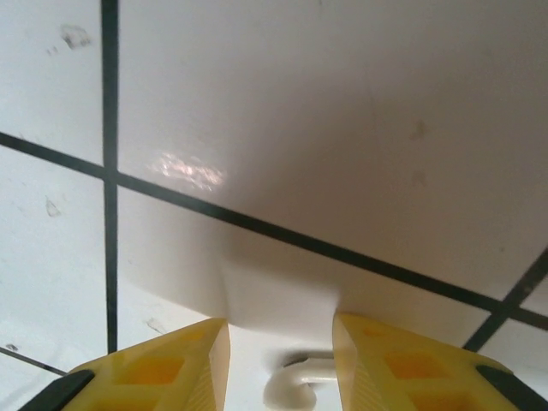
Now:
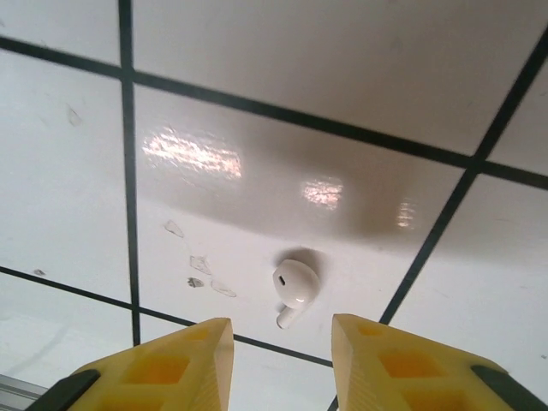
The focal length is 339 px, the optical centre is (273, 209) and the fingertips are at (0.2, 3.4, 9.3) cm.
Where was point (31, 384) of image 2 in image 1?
out of view
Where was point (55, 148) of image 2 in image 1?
[32, 235]
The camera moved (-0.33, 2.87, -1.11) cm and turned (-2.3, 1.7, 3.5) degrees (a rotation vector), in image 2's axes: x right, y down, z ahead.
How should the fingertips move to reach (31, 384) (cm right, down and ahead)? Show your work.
Match in image 1: out of view, so can't triangulate
Estimated depth ≈ 20.7 cm
Right of the camera ≈ -15.0 cm
Down from the camera ≈ 10.8 cm
Offset = (right, down, depth) − fingertips = (-15.0, 10.8, 20.7) − (0.2, 3.4, 9.3) = (-15.2, 7.4, 11.4) cm
Is that point where the fingertips would close? no
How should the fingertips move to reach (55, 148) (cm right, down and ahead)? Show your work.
Match in image 1: (32, 235)
Lens distortion: small
Corrected for the turn = (32, 235) rotated by (2.3, -1.7, -3.5) degrees = (19, 237)
Parallax in y = 237 − 148 = 89 px
Pixels from centre = 237 − 209 = 28 px
Depth = (focal length × move down − pixels from centre × move ahead) / parallax = (339 × 2.87 − 28 × (-1.11)) / 89 = (972.93 − (-31.08)) / 89 = 1004.01 / 89 = 11.3 cm
Right of the camera = (x − centre x) × depth / focal length = (55 − 273) × 11.3 / 339 = -7.3 cm
Down from the camera = (y − centre y) × depth / focal length = (148 − 209) × 11.3 / 339 = -2.0 cm
Offset = (right, down, depth) − fingertips = (-7.3, -2.0, 11.3) − (0.2, 3.4, 9.3) = (-7.5, -5.4, 2.0) cm
Is that point where the fingertips would close? no
